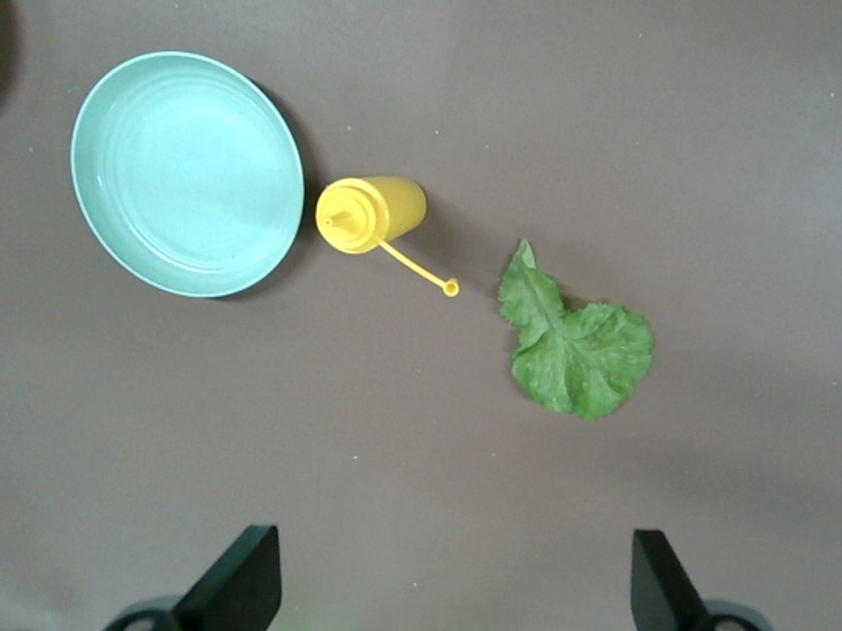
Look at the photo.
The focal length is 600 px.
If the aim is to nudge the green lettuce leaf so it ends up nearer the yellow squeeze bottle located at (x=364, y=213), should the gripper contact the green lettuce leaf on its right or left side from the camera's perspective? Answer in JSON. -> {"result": "right"}
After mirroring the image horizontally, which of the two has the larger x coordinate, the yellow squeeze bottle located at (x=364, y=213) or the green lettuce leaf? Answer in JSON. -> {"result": "the yellow squeeze bottle"}
